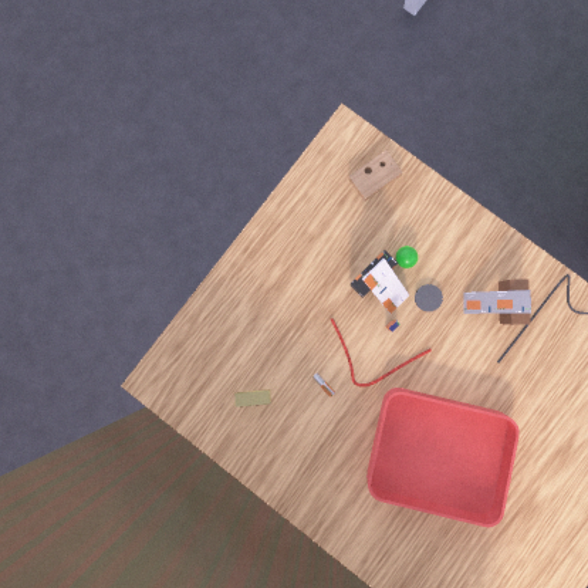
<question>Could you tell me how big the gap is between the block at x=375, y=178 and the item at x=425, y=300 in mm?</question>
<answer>197</answer>
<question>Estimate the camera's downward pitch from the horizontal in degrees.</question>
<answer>84</answer>
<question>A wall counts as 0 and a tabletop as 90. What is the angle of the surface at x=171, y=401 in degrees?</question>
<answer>90</answer>
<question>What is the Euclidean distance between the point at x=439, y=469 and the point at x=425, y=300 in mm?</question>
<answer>314</answer>
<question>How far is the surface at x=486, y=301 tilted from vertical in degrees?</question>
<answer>44</answer>
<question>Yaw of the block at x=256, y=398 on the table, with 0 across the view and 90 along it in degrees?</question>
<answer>5</answer>
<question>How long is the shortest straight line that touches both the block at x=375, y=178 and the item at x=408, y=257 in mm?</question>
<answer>115</answer>
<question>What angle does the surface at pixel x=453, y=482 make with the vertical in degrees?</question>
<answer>90</answer>
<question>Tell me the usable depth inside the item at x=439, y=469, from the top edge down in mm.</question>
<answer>45</answer>
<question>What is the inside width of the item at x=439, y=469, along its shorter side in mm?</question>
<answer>184</answer>
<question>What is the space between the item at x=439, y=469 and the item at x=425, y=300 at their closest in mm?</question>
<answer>151</answer>
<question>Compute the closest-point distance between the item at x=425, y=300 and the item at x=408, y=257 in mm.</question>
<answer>41</answer>
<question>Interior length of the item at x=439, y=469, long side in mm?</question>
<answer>233</answer>
